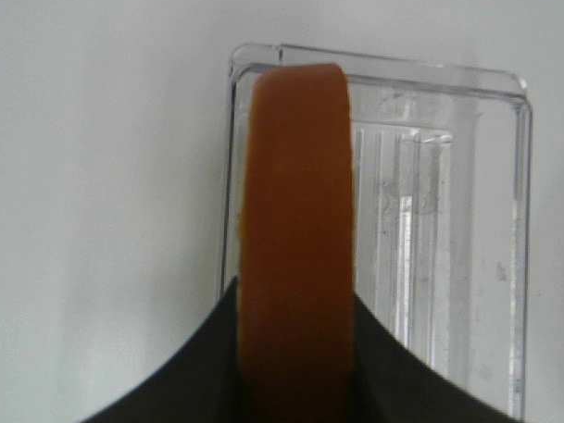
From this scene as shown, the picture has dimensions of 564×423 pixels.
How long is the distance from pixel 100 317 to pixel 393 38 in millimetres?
206

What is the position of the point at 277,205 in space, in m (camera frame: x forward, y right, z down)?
(0.080, -0.001, -0.001)

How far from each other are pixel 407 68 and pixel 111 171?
0.470 feet

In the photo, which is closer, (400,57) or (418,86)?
(418,86)

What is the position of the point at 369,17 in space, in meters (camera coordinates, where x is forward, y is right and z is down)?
(0.244, 0.047, -0.106)

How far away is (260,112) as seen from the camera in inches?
3.47

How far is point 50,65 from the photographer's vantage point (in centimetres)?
21.2

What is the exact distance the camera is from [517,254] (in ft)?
0.847

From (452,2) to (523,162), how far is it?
0.100 meters

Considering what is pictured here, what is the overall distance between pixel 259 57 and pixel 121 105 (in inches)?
2.94

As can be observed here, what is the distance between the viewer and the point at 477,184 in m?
0.255

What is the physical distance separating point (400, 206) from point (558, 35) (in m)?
0.145

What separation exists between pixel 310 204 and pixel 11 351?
0.620 ft

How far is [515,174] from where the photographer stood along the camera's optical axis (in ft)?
0.854

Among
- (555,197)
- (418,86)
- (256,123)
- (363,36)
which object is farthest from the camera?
(555,197)

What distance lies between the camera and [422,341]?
9.70 inches

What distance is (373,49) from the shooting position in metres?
0.245

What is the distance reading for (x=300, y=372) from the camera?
79 mm

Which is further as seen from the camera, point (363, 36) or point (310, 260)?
point (363, 36)

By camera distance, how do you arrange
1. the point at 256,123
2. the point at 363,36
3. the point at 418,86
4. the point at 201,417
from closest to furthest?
the point at 201,417
the point at 256,123
the point at 418,86
the point at 363,36

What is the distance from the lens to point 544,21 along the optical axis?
0.872 feet

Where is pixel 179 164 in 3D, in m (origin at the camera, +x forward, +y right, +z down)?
(0.223, -0.050, -0.023)
